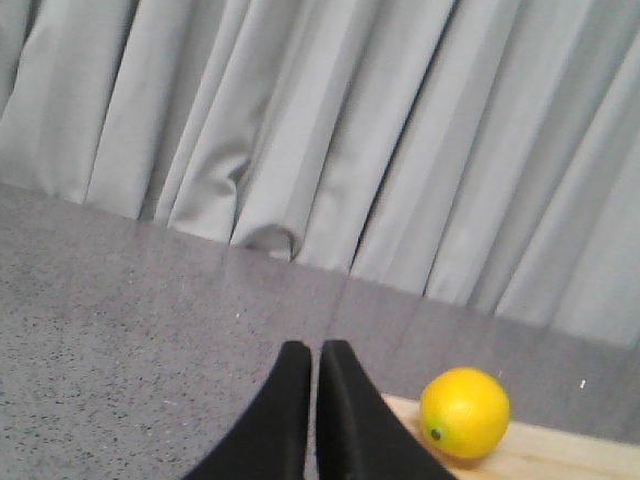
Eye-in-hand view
Checking the lemon located at 465,412 against the spot at pixel 261,105, the one with less depth is the lemon located at 465,412.
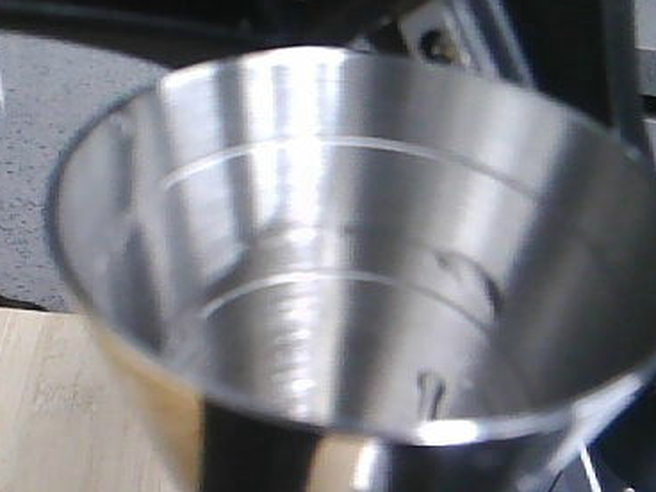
Checking the spot at pixel 75,264 against the steel jigger located at 375,237, the one with less depth is the spot at pixel 75,264.
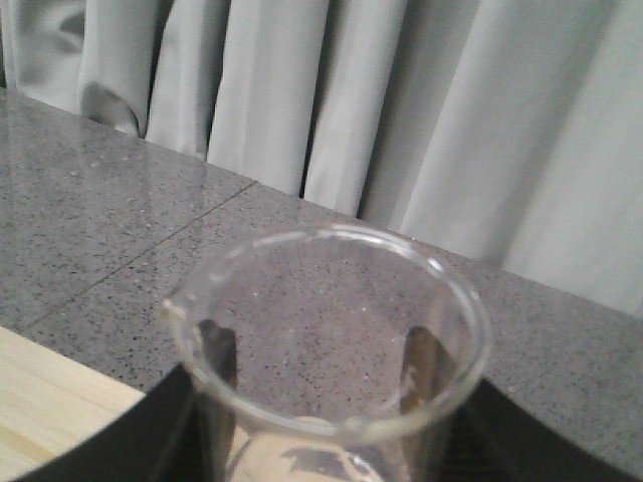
Checking the spot at pixel 14,159 against the spot at pixel 168,335, the one with less depth is the spot at pixel 168,335.
